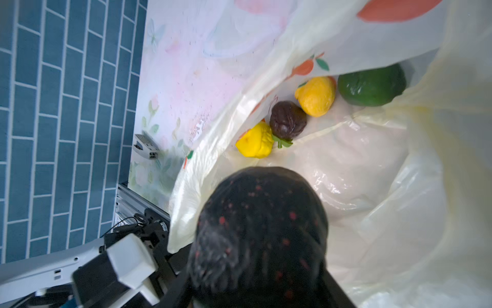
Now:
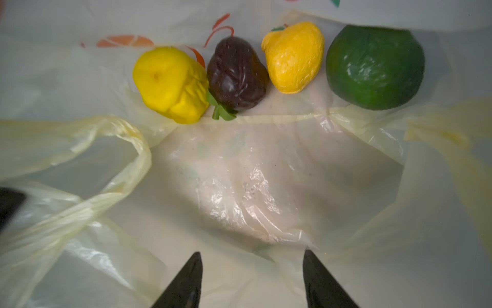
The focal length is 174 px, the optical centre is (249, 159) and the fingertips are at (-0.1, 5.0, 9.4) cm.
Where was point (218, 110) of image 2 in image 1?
[281, 142]
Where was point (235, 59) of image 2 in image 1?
[284, 115]
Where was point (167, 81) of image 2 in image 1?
[252, 140]
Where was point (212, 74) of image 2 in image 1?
[273, 126]
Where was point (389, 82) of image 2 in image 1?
[379, 89]
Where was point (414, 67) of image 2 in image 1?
[392, 76]
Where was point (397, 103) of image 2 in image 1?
[393, 97]
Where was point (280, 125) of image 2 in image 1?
[322, 136]
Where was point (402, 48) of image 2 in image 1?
[380, 70]
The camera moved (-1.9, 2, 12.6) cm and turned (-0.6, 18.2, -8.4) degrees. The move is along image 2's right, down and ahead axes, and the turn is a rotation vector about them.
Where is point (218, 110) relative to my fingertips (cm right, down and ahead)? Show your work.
Same point in image 1: (281, 142)
Lens distortion: small
Without the rotation = (281, 142) rotated by (0.6, -18.2, 8.4) degrees = (228, 141)
Disparity in y = 141 - 110 = 31 px
Pixels from centre = 141 - 159 = -18 px
Depth = (focal length × move down - pixels from centre × move ahead) / disparity = (174 × 2 - (-18) × 12.6) / 31 = (348 - (-226.8)) / 31 = 574.8 / 31 = 18.5 cm
Right of the camera ≈ -3.3 cm
Down from the camera ≈ -4.9 cm
From the fingertips = (right, down, depth) - fingertips = (-3.3, -4.9, 18.5) - (-0.1, 5.0, 9.4) = (-3.2, -9.9, 9.1) cm
Would the fingertips close on that exact spot? no
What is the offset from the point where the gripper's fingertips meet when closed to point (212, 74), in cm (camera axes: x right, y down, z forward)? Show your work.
Same point in image 1: (273, 126)
Lens distortion: small
Without the rotation = (273, 126) rotated by (0.6, -18.2, 8.4) degrees = (222, 124)
Disparity in y = 124 - 74 = 50 px
Pixels from centre = 124 - 159 = -35 px
Depth = (focal length × move down - pixels from centre × move ahead) / disparity = (174 × 2 - (-35) × 12.6) / 50 = (348 - (-441)) / 50 = 789 / 50 = 15.8 cm
Right of the camera ≈ -3.4 cm
Down from the camera ≈ -7.3 cm
From the fingertips = (right, down, depth) - fingertips = (-3.4, -7.3, 15.8) - (-0.1, 5.0, 9.4) = (-3.3, -12.3, 6.4) cm
Would the fingertips close on that exact spot? no
